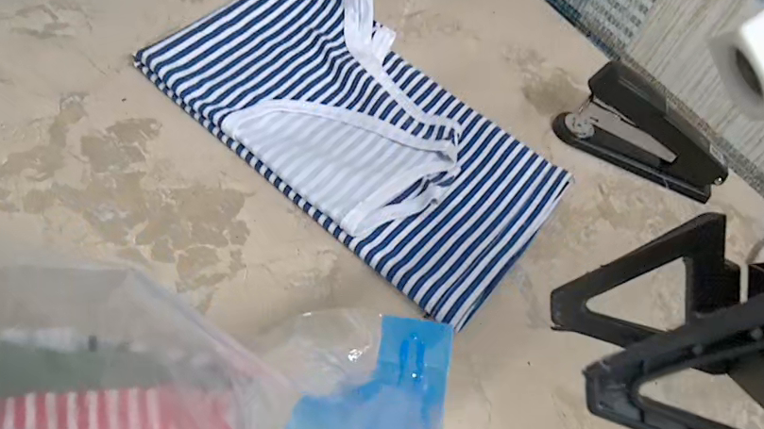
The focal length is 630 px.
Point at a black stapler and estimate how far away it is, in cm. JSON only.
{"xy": [627, 126], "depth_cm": 55.3}
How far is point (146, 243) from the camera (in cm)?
40.0
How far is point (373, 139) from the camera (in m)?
0.488
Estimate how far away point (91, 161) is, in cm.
42.4
